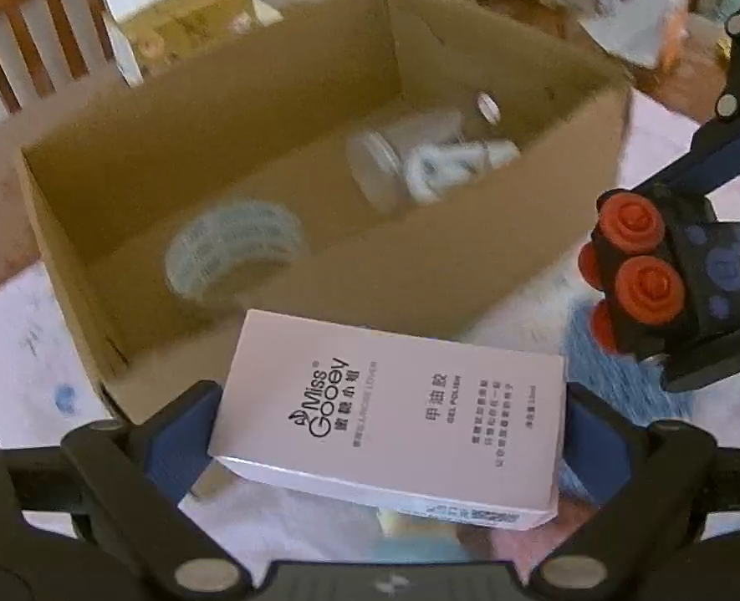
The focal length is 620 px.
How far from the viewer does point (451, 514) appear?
0.137 m

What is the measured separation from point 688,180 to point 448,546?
156 millimetres

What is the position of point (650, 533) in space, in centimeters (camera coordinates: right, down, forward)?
(3.4, 3.0, 6.8)

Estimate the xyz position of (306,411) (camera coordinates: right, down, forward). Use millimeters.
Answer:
(-14, 25, 140)

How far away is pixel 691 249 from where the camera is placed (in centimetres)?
15.3

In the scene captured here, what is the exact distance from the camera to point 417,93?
468mm

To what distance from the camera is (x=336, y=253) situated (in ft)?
0.748

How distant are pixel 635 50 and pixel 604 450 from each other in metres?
0.458

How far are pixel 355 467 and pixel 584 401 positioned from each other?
0.052 m

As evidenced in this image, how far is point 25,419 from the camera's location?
0.327 m

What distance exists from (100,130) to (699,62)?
50.4 centimetres

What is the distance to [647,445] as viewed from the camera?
0.103 meters

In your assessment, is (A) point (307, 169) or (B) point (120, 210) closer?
(B) point (120, 210)

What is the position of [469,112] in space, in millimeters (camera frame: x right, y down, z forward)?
(71, -134, 428)

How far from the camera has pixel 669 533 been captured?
7.2 cm

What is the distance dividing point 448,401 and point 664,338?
0.201 ft

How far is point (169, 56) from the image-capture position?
0.533m

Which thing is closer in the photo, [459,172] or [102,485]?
[102,485]

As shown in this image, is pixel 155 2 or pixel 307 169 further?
pixel 155 2

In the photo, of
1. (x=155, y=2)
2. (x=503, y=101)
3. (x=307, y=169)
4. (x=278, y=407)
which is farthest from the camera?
(x=155, y=2)

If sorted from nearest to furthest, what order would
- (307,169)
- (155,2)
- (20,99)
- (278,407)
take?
(278,407)
(307,169)
(155,2)
(20,99)

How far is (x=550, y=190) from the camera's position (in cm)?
29.5

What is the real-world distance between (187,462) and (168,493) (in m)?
0.012
